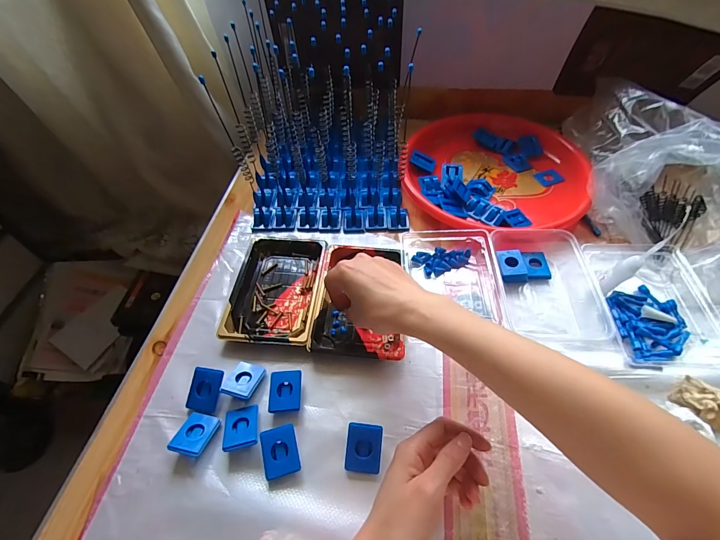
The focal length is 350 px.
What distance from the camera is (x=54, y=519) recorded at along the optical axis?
32.7 cm

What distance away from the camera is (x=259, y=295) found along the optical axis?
1.551ft

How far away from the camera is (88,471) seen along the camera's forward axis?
0.35 m

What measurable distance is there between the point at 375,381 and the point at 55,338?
0.97 meters

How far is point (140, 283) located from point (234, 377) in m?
0.68

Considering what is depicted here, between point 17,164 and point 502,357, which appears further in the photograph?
point 17,164

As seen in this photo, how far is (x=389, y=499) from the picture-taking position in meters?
0.28

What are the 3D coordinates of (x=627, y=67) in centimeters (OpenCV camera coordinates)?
(46.2, -34.9, 60.7)

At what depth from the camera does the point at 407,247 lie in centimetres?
51.4

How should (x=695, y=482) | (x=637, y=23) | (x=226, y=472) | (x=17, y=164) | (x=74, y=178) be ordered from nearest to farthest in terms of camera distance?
(x=695, y=482) → (x=226, y=472) → (x=637, y=23) → (x=17, y=164) → (x=74, y=178)

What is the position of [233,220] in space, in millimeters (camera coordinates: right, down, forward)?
(-204, -79, 565)

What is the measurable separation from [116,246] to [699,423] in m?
1.21

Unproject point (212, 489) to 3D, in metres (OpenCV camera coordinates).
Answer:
(-0.141, 0.211, 0.337)

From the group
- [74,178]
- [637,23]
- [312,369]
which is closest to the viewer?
[312,369]

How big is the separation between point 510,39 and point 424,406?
650mm

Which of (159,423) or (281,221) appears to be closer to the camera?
(159,423)

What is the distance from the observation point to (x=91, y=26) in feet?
1.96

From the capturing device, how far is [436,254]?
49.9 centimetres

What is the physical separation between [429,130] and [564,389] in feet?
1.72

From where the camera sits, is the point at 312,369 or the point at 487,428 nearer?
the point at 487,428

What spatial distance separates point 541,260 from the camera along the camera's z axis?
483 millimetres

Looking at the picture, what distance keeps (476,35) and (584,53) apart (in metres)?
0.18

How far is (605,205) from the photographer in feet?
1.72
